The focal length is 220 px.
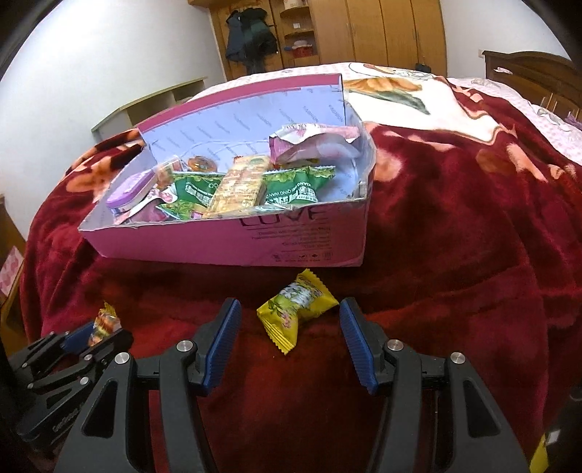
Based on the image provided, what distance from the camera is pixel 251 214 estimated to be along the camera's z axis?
0.109 metres

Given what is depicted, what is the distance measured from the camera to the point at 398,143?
187 mm

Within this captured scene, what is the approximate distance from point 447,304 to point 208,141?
29.6cm

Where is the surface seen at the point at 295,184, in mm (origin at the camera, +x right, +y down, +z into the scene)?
(2, -41, 147)

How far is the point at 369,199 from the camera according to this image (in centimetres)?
10.3

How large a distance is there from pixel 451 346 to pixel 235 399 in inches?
4.39

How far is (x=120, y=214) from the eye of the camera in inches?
6.74

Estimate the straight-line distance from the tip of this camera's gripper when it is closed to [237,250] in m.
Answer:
0.048

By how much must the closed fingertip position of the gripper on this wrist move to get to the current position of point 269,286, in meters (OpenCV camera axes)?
(-0.016, -0.009, 0.016)

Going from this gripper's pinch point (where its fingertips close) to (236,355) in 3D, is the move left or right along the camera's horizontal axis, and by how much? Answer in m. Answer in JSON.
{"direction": "left", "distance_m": 0.034}

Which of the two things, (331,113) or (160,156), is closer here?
(331,113)

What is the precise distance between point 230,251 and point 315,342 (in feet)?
0.243

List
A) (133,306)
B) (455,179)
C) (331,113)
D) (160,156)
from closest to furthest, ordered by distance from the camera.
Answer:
(455,179) → (133,306) → (331,113) → (160,156)

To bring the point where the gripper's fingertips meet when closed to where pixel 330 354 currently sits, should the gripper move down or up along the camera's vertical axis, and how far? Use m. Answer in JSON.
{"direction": "down", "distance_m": 0.019}

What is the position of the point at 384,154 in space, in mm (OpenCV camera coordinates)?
(91, -89, 194)

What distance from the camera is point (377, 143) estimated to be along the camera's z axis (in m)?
0.206

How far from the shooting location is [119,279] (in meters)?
0.170

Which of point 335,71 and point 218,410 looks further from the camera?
point 335,71

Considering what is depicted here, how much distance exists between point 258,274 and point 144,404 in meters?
0.110

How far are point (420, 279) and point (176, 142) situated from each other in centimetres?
31.2

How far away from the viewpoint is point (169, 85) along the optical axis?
62.53 inches

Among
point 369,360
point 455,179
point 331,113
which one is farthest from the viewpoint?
point 331,113

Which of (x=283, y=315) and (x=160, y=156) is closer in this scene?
(x=283, y=315)

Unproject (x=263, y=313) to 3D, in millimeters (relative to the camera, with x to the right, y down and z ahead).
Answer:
(-16, 38, 121)

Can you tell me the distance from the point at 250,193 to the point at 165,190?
10.8 cm

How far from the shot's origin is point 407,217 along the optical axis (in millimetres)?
144

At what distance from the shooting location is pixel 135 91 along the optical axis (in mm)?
1206
